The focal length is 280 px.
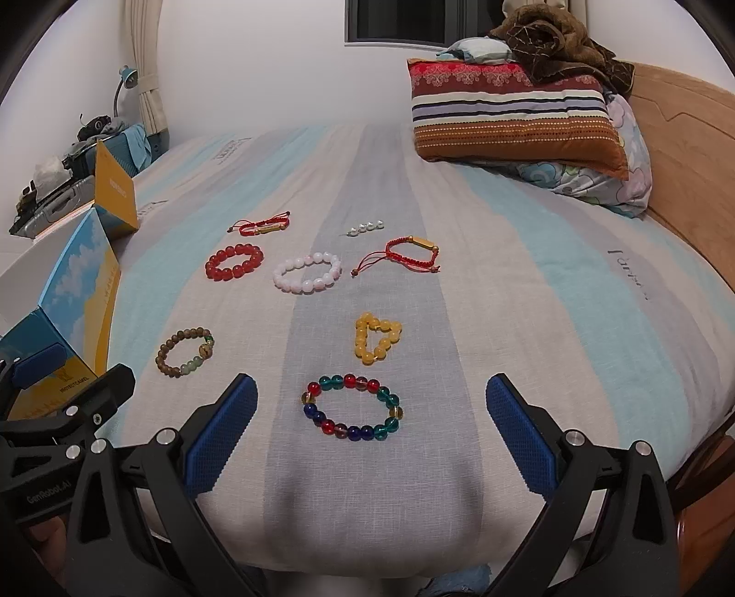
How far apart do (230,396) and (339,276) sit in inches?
8.74

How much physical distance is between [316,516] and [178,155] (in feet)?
4.500

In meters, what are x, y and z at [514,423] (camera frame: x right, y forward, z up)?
(0.048, 0.082, -0.043)

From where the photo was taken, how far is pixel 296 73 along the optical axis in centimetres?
90.7

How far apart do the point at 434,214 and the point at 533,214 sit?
8.68 inches

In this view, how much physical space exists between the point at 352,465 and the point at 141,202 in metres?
0.894

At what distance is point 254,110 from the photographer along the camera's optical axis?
100.2cm

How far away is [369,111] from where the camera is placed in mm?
1036

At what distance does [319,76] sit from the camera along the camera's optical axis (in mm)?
927

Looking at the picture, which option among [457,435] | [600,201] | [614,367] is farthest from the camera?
[600,201]

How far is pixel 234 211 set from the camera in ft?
1.505

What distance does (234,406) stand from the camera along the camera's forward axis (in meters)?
0.086

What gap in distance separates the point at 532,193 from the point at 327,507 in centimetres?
74.5

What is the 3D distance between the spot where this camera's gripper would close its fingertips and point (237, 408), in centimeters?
6.6

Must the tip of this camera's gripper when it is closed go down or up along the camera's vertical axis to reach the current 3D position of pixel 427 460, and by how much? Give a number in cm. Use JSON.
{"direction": "down", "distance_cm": 7.1}

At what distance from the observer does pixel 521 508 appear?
0.428ft

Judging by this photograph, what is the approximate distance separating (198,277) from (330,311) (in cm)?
18.2

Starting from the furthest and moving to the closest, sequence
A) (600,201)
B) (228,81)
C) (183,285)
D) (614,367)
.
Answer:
(228,81) > (600,201) > (183,285) > (614,367)

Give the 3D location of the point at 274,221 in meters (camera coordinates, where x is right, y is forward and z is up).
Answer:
(-0.154, 0.400, 0.119)

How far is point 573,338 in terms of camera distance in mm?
237

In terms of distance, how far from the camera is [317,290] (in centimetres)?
28.5

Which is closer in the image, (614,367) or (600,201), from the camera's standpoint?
(614,367)

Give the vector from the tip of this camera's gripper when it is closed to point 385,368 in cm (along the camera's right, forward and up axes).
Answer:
(0.7, 9.2, -1.8)

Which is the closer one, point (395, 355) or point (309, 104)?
point (395, 355)

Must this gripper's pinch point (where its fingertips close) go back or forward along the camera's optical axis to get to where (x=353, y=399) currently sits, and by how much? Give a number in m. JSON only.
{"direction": "forward", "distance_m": 0.072}

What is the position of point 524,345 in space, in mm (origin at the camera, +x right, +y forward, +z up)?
(139, 234, -43)

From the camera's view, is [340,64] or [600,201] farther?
[340,64]
